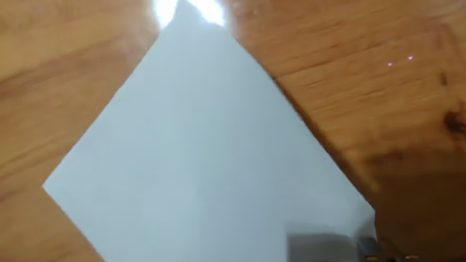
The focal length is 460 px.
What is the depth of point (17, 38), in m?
0.398
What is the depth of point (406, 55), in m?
0.423
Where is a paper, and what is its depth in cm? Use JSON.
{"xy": [195, 167], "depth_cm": 38.6}
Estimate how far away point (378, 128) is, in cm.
43.1
